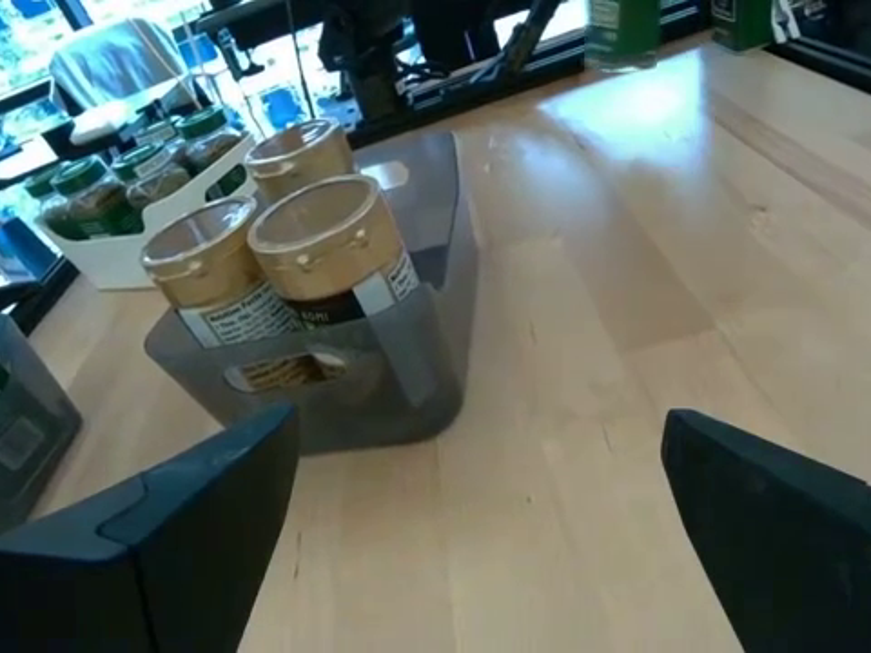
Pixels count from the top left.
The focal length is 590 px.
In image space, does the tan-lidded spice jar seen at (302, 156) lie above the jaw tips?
Yes.
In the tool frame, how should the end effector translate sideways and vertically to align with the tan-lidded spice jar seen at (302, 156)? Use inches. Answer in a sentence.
To center the tan-lidded spice jar seen at (302, 156) on the tool axis, the gripper moves 3.0in to the left and 1.5in up.
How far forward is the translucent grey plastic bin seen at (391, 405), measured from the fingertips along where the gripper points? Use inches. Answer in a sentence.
Projected onto the approach axis, the distance from the fingertips to the translucent grey plastic bin seen at (391, 405) comes to 5.5in.
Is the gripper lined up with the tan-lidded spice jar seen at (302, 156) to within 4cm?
No
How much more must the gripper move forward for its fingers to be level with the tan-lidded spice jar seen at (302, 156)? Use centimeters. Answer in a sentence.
The approach-axis offset between the TCP and the tan-lidded spice jar seen at (302, 156) is 22.2cm.
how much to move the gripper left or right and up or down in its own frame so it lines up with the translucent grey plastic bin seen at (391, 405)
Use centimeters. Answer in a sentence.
The in-plane displacement from the gripper axis to the translucent grey plastic bin seen at (391, 405) amounts to 2.8cm to the left and 6.5cm down.
